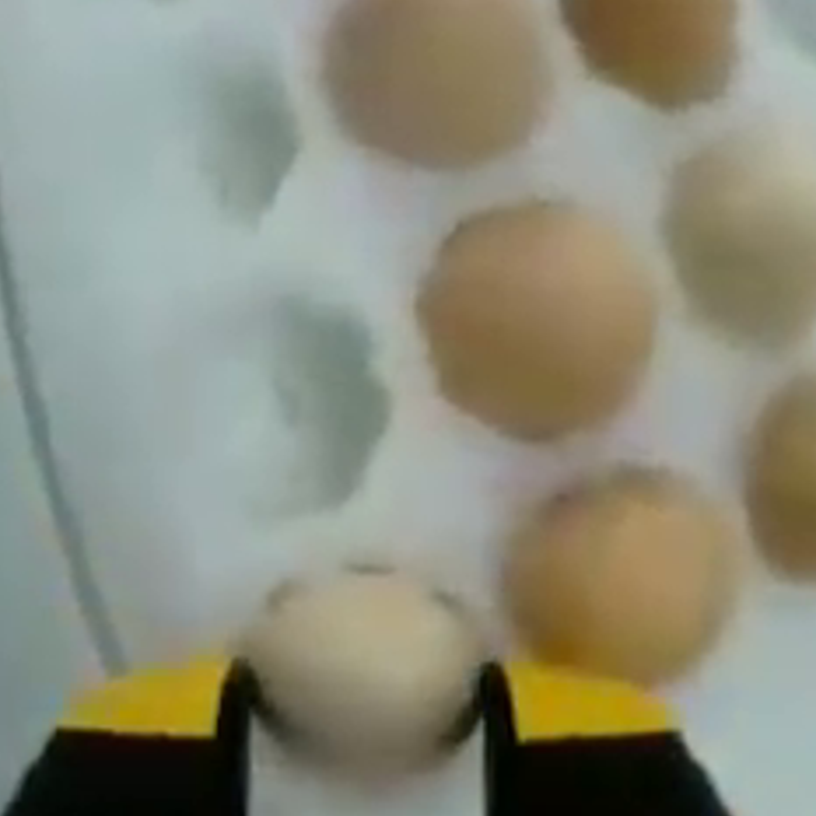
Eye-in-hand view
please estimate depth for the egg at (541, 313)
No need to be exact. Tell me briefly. Roughly 5 in from the viewpoint.
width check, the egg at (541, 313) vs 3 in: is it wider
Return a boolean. false
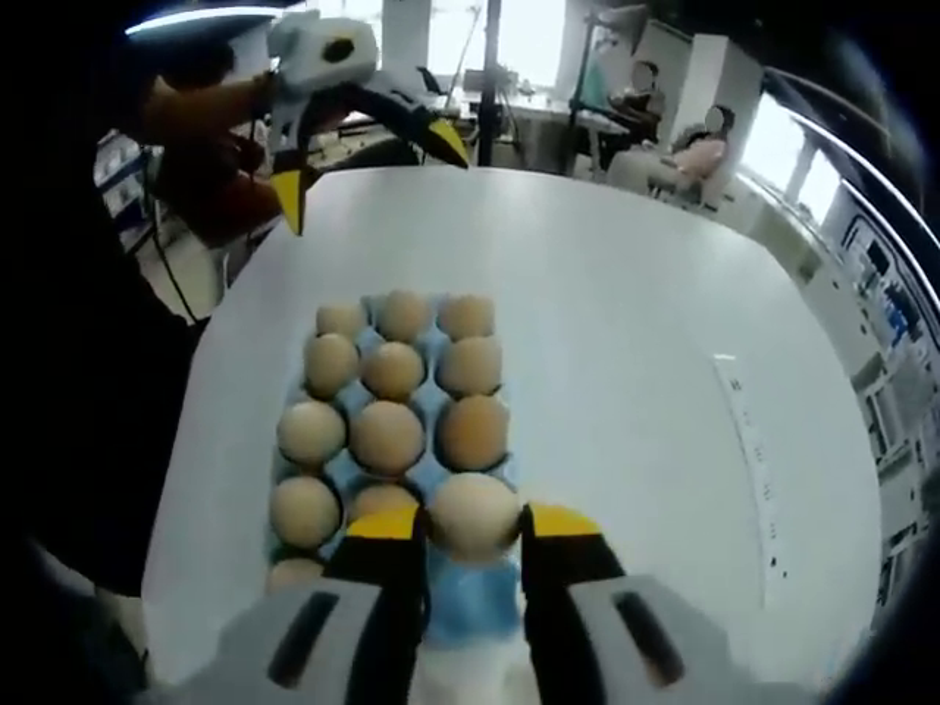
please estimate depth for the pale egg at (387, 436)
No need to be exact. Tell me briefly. Roughly 6 in from the viewpoint.
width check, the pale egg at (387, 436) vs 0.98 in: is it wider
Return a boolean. true
